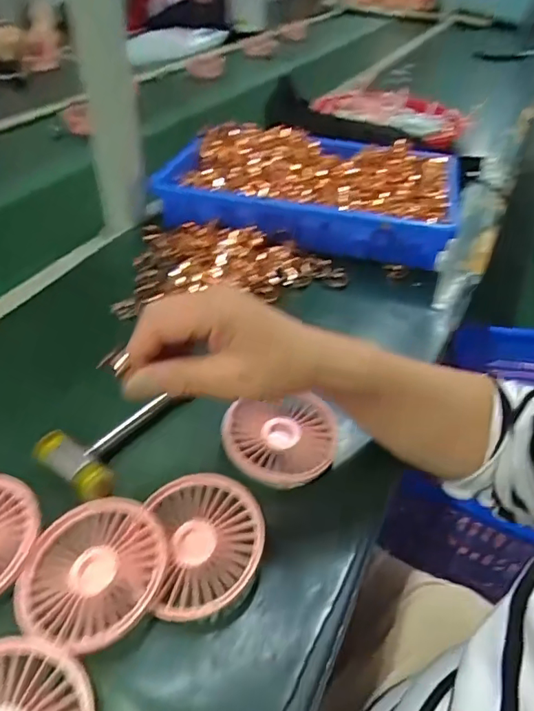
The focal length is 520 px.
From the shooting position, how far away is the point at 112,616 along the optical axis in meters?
0.298

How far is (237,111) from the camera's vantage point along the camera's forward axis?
39.33 inches

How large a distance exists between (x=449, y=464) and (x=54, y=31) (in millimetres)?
1129

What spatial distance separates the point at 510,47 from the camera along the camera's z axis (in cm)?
204.7

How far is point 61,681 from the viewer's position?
0.895 ft

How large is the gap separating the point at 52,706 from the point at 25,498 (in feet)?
0.414

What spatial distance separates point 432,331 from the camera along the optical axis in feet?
1.802

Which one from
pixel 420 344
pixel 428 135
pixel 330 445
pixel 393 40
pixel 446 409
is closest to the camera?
pixel 446 409

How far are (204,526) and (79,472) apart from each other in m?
0.097

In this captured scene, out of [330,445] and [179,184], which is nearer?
[330,445]

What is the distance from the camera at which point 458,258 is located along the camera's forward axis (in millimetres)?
634

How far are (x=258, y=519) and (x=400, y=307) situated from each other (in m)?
0.316

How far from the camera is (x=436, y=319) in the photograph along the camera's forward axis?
1.828 feet

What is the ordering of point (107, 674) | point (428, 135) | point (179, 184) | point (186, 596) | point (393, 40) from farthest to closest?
point (393, 40)
point (428, 135)
point (179, 184)
point (186, 596)
point (107, 674)

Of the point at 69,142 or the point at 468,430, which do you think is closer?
the point at 468,430

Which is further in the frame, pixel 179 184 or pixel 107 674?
pixel 179 184

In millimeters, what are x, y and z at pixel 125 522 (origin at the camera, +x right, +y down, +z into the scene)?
(-91, 108, 335)

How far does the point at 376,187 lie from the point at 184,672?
0.589 metres

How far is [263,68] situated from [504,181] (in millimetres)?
933

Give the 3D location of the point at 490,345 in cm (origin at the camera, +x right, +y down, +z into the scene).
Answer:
(38.2, -1.7, 88.8)

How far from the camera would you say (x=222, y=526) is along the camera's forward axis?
1.101 feet

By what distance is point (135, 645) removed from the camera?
296 mm

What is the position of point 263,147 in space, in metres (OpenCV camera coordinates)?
(-0.005, -0.284, 0.709)
